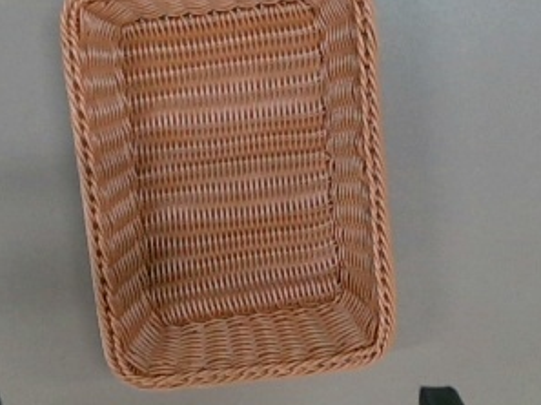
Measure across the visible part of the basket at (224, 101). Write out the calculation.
True size ≈ 24.2 cm
Edges: (82, 190), (383, 154)
Size in pixels = √((383 - 82)² + (190 - 154)²) = 303 px
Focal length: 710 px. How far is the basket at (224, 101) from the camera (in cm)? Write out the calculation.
Depth = focal length · true size / size in pixels = 710 · 24.2 / 303 = 56.7 cm
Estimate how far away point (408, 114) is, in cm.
61.8
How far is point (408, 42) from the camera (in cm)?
61.0
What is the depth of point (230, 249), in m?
0.63
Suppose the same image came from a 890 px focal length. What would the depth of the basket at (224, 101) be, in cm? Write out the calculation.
Depth = focal length · true size / size in pixels = 890 · 24.2 / 303 = 71.1 cm
